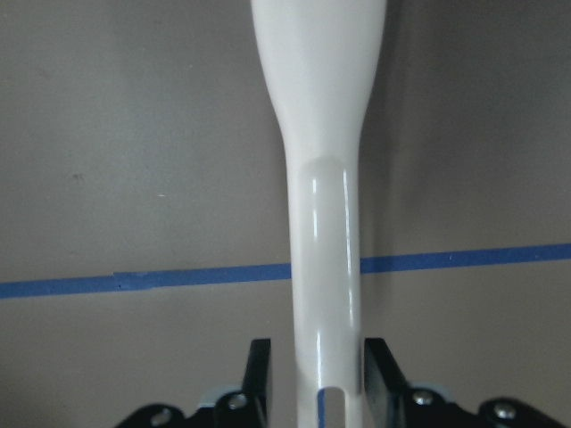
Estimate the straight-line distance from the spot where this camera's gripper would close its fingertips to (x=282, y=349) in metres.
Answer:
0.080

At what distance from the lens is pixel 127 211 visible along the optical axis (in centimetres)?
19.3

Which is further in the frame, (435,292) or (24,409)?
(24,409)

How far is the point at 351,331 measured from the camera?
139 millimetres

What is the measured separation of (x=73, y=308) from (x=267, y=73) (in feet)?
0.535

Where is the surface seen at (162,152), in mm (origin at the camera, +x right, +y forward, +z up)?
(-56, 181, 26)

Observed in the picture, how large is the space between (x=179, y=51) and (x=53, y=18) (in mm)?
48

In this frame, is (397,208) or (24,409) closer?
(397,208)

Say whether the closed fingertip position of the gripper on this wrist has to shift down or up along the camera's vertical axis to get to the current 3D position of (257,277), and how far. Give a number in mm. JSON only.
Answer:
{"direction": "up", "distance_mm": 26}

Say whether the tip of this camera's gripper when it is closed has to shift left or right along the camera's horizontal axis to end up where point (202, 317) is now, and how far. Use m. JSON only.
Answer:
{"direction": "left", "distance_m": 0.058}

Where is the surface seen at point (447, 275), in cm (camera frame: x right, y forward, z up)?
(8.4, 22.0, -3.5)

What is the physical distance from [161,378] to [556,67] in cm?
25.5

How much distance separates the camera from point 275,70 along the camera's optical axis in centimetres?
13.3

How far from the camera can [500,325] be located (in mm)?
238

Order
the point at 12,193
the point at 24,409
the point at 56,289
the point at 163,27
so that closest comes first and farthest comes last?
the point at 163,27
the point at 12,193
the point at 56,289
the point at 24,409

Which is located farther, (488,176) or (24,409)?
(24,409)

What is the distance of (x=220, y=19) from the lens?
15.9 cm

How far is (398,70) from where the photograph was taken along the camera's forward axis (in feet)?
0.564

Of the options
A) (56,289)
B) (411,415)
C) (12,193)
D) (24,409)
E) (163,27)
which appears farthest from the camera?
(24,409)

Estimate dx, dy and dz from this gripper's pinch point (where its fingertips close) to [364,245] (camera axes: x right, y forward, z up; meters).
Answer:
(0.026, 0.049, 0.043)

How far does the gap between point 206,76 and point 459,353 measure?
0.209 meters

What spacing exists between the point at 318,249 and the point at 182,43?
0.098m

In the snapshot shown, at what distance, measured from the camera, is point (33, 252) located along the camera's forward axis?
0.199 m

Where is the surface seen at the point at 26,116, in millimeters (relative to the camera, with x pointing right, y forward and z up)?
(-110, 171, 40)

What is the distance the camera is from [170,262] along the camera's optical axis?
0.676ft

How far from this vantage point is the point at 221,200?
0.632 feet

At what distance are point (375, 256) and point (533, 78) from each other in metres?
0.107
